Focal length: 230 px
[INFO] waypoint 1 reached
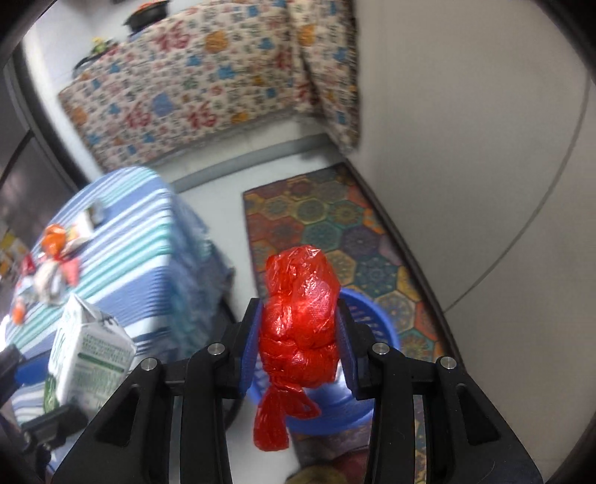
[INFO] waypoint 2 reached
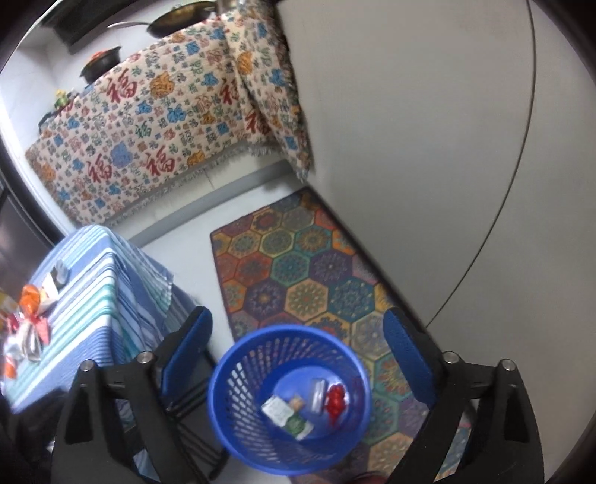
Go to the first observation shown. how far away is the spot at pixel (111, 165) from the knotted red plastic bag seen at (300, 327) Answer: 1113mm
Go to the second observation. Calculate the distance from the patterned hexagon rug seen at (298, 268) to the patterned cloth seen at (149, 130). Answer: 744mm
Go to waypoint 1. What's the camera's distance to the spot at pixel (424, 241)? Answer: 476mm
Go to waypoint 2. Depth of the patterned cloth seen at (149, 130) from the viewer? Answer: 637mm
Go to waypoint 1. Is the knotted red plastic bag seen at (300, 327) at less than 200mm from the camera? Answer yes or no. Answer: yes
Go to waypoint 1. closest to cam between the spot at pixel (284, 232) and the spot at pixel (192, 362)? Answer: the spot at pixel (192, 362)
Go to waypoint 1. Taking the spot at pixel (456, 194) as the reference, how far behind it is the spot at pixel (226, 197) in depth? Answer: 633mm
